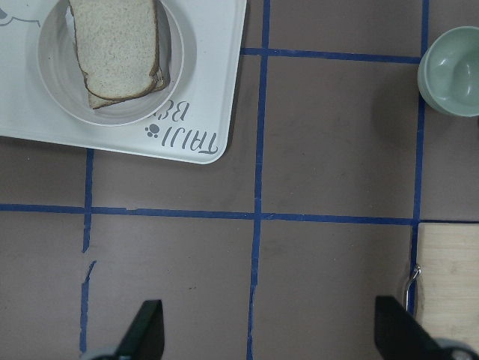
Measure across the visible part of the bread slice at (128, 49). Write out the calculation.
Real span: about 10.4 cm
Edges: (76, 51), (158, 48)
Apparent span = sqrt((158 - 76)^2 + (51 - 48)^2) = 82 px
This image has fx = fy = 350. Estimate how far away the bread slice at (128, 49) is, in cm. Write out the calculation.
Distance = focal length * real span / apparent span = 350 * 10.4 / 82 = 44.4 cm
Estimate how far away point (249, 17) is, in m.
0.50
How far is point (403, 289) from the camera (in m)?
0.52
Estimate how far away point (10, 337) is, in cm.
49.7
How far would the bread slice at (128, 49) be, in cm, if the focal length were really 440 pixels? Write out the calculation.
Distance = focal length * real span / apparent span = 440 * 10.4 / 82 = 55.8 cm
